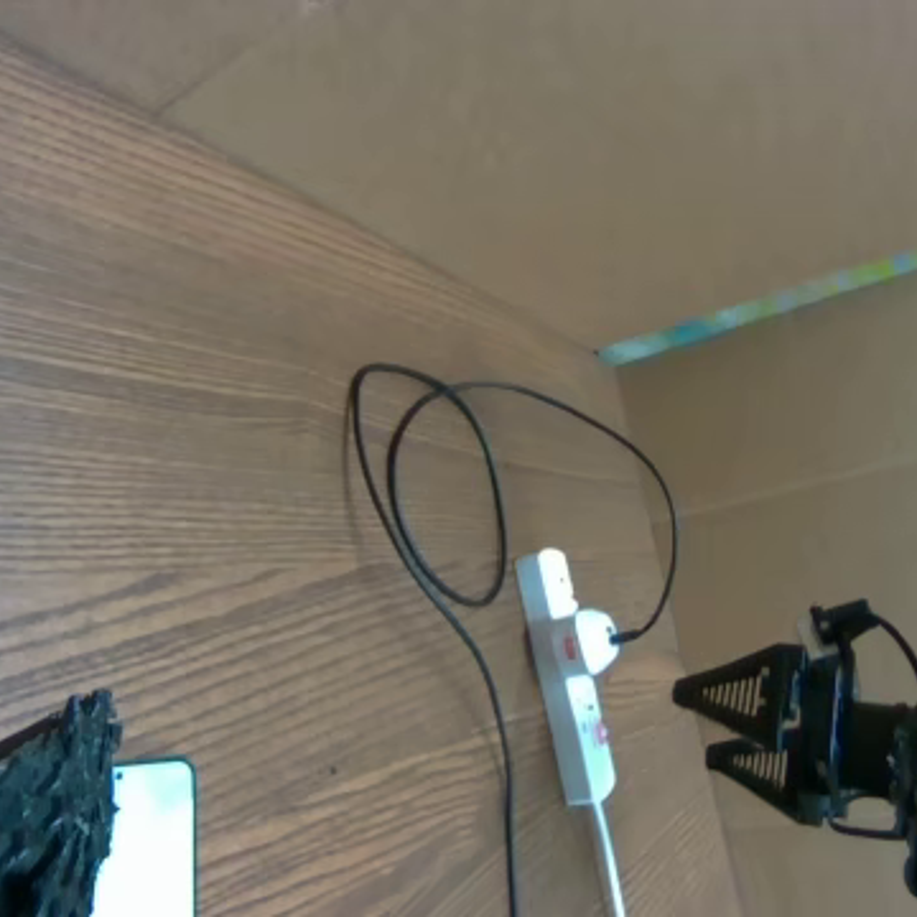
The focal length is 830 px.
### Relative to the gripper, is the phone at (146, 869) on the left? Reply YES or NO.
YES

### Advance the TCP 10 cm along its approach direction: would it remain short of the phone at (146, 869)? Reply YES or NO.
YES

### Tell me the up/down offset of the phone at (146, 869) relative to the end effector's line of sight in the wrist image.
21.8 cm down

